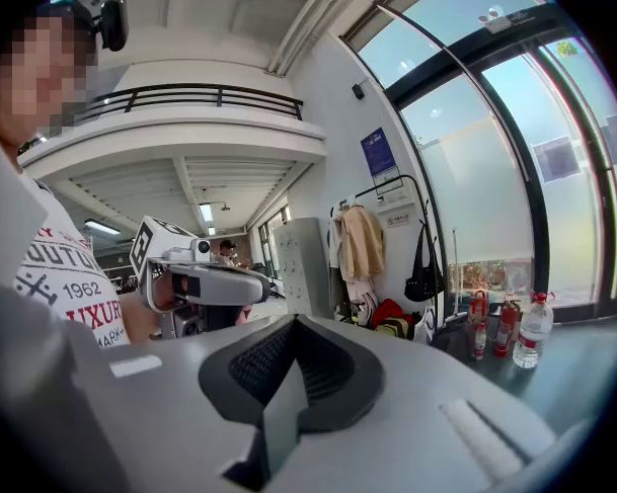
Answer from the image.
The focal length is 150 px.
Input: Give me the depth of the bag at 422,278. I need it in centimetres. Tell me briefly.
Output: Approximately 106 cm.
